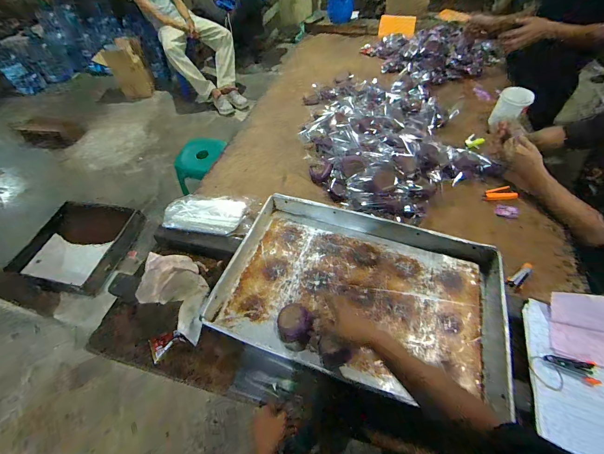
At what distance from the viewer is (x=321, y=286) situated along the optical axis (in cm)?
70.6

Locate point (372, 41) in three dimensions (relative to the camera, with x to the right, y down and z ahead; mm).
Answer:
(427, -1117, 1689)

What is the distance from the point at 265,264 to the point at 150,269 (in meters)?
0.299

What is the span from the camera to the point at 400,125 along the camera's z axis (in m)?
1.098

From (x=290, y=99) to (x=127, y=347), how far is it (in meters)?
1.168

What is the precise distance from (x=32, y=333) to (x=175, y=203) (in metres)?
1.282

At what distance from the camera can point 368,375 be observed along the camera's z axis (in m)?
0.586

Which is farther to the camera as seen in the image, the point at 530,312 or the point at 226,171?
the point at 226,171

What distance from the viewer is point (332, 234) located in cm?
81.0

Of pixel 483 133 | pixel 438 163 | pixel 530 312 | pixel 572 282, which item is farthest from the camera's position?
pixel 483 133

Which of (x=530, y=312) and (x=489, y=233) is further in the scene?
(x=489, y=233)

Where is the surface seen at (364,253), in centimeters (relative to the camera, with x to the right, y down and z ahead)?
(16.9, 7.3, 76.3)

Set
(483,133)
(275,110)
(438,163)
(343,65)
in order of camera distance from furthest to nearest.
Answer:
(343,65)
(275,110)
(483,133)
(438,163)

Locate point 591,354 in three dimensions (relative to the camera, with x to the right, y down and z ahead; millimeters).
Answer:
(614, 270, 594)

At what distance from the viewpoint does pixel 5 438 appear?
3.891 feet

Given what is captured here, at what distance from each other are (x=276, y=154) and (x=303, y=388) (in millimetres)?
798

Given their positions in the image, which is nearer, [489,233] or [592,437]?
[592,437]

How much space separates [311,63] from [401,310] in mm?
1469

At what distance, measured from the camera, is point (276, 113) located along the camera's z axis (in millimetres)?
1273

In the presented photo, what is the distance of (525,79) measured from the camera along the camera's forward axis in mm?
1342

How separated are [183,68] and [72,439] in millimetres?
2465

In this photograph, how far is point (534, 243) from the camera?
2.659 ft

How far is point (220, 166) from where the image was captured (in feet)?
3.521
